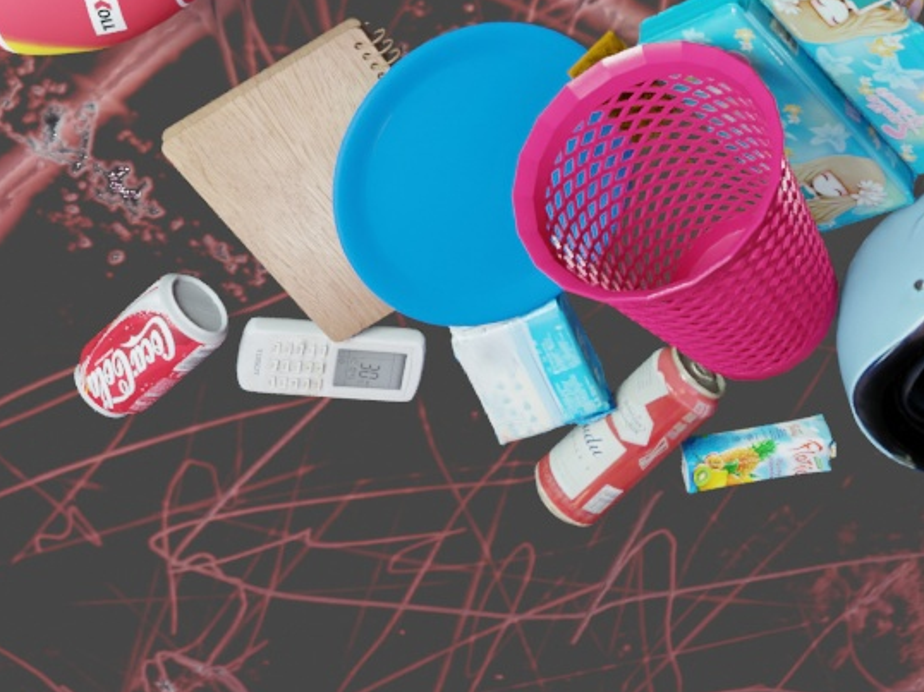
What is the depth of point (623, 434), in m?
1.224
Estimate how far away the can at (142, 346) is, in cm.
114.0
